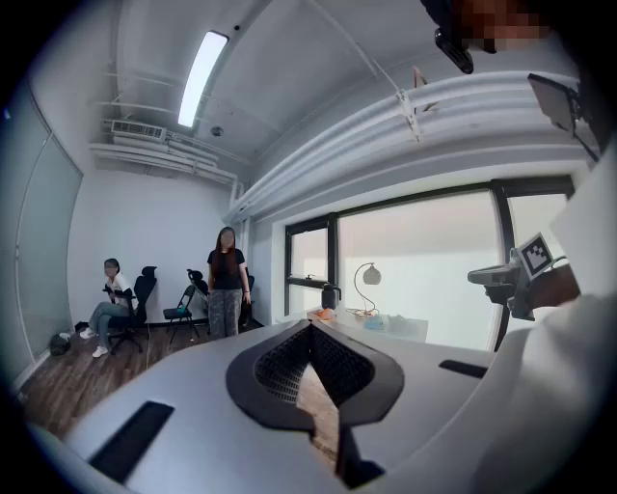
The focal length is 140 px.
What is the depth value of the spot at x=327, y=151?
Somewhere near 105.4 cm.
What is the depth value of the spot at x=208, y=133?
Somewhere near 170.6 cm.
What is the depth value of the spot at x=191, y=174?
Somewhere near 209.9 cm.
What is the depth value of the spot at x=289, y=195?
Somewhere near 179.8 cm.
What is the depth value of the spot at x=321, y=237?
Somewhere near 190.7 cm.
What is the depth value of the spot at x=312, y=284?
Somewhere near 193.3 cm.
